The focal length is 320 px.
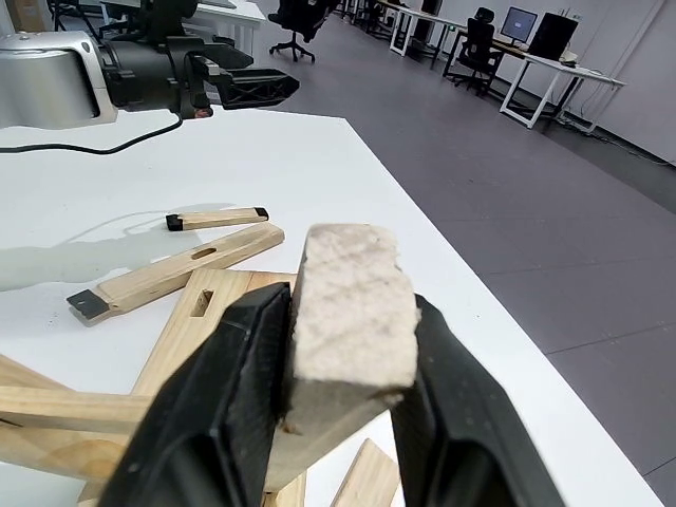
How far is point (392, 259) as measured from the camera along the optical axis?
0.081 m

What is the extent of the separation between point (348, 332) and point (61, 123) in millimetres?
301

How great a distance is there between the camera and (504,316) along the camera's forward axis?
0.429 metres

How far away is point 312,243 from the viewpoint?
3.25 inches

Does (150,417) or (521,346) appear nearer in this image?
(150,417)

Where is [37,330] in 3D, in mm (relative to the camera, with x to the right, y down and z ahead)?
(-272, 53, 290)

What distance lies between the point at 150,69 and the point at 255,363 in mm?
291

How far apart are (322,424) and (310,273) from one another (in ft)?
0.119

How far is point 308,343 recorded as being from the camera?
0.211ft

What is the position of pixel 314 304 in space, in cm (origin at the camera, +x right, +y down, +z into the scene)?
(-0.5, 0.7, 7.0)

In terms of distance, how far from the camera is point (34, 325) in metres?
0.293

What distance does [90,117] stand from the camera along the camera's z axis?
0.251 m

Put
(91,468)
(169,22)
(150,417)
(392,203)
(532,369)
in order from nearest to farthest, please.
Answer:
(150,417) → (91,468) → (169,22) → (532,369) → (392,203)

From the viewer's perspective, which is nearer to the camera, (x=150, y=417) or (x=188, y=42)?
(x=150, y=417)

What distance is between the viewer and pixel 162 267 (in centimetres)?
34.9

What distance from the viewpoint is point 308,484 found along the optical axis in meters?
0.238

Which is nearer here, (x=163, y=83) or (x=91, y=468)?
(x=91, y=468)

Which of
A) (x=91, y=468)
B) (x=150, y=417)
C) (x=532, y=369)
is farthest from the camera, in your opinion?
(x=532, y=369)

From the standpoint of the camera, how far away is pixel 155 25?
246 millimetres

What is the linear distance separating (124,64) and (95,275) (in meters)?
0.217

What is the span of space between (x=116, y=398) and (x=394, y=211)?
51.0 cm

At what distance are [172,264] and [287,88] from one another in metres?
0.220

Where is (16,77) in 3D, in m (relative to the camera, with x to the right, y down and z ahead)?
(-0.220, -0.134, 0.214)
